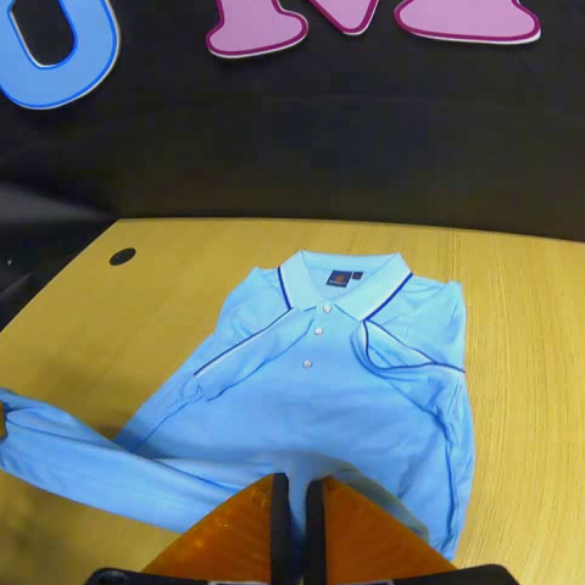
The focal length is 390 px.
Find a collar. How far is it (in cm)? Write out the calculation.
Position in the image: (385, 273)
Edge pixels: (281, 284), (399, 287)
Size in pixels = √((399 − 281)² + (287 − 284)²) = 118 px
True size ≈ 14.6 cm
Distance = focal length × true size / size in pixels = 390 × 14.6 / 118 = 48.3 cm
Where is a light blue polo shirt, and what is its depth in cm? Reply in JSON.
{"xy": [316, 395], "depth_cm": 35.7}
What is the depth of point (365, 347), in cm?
38.3
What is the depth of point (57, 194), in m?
0.688
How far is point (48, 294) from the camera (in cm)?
61.7
